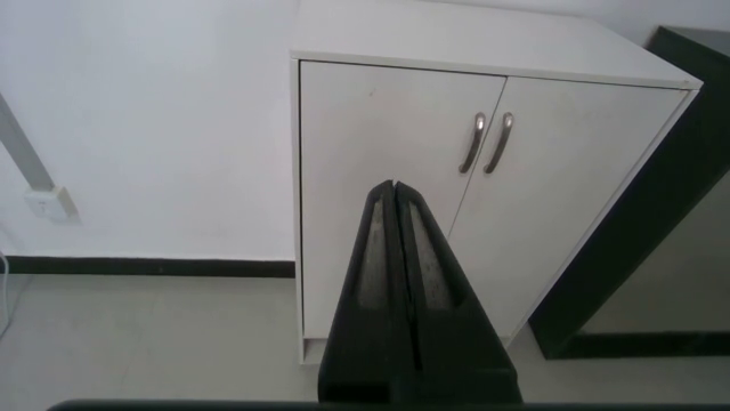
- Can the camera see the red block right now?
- nope
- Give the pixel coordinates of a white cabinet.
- (457,195)
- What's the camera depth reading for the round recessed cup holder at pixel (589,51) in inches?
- can't see any round recessed cup holder
